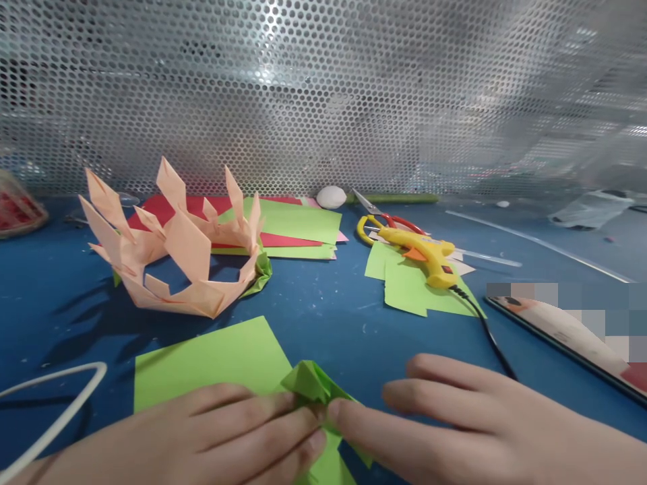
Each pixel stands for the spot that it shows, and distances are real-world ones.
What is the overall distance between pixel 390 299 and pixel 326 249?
0.11 m

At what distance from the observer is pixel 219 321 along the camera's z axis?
18.8cm

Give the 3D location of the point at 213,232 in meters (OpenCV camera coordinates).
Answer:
(-0.145, -0.018, 0.265)

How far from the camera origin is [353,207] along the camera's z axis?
0.49 m

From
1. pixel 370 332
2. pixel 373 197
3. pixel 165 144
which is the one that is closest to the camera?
pixel 370 332

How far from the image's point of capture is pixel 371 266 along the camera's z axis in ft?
0.99

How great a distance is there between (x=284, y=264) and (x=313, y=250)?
0.05 m

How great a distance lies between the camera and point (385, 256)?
32.6cm

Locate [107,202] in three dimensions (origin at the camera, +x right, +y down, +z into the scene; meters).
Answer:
(-0.180, -0.045, 0.152)

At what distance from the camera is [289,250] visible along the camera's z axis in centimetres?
29.5

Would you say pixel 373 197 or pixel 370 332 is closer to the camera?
pixel 370 332

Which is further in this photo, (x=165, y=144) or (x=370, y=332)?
(x=165, y=144)

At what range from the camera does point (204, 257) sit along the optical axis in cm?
13.7

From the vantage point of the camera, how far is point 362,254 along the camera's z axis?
0.33 m

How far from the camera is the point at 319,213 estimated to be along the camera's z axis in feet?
1.37

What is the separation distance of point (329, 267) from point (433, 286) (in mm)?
127

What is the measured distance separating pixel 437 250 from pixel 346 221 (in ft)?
0.51

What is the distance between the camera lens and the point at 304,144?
15.67 inches

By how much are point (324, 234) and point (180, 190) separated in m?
0.21

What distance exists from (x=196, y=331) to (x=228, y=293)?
5.2 centimetres

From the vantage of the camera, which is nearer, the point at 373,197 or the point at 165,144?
the point at 165,144

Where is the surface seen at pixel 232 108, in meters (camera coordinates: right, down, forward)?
(-0.144, -0.286, 0.321)

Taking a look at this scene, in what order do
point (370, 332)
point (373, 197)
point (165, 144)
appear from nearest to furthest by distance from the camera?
point (370, 332) < point (165, 144) < point (373, 197)
